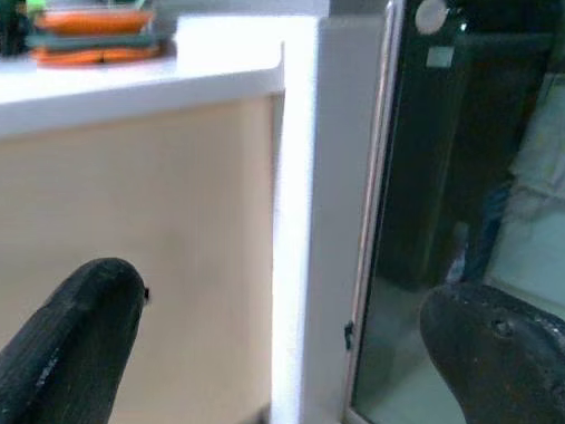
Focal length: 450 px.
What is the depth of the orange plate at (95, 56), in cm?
69.2
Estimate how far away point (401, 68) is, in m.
0.665
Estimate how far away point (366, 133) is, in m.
0.675
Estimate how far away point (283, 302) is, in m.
0.778
